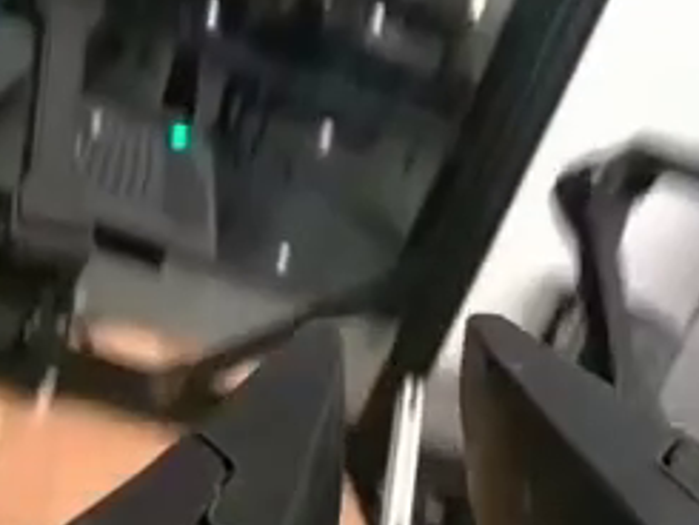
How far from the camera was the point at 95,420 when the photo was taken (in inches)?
30.22

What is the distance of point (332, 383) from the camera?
0.09 meters

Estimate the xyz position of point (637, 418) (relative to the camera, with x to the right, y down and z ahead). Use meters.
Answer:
(0.024, 0.013, 0.078)

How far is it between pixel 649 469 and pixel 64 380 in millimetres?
786

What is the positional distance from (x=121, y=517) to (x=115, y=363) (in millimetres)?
834

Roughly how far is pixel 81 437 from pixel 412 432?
11.88 inches

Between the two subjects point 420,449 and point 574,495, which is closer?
point 574,495

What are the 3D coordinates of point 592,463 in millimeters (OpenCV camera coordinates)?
(17, 14, 69)

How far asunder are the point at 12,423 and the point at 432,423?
0.40 meters

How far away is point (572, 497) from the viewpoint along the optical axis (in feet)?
0.22

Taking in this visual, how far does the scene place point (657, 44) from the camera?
2.34 meters

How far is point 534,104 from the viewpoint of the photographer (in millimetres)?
823

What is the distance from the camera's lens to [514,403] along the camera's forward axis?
81 mm

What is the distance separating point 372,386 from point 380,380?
0.01 metres

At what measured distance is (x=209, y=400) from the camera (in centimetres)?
89.2

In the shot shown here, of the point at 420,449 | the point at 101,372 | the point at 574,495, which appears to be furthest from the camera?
the point at 420,449

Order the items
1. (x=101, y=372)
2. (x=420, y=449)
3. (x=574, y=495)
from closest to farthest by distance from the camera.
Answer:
1. (x=574, y=495)
2. (x=101, y=372)
3. (x=420, y=449)

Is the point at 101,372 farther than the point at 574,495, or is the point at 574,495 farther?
the point at 101,372

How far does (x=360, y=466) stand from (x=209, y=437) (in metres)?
0.85

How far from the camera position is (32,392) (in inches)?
30.05

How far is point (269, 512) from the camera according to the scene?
0.208 feet

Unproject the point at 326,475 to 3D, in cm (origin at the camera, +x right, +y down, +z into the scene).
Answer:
(-0.2, 1.9, 8.4)
